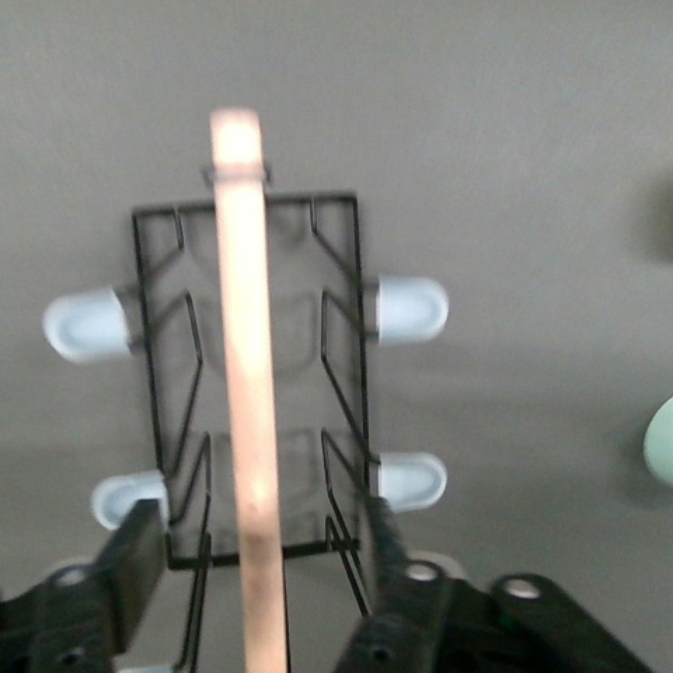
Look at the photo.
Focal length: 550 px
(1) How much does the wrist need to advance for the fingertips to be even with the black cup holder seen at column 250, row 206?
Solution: 17 millimeters
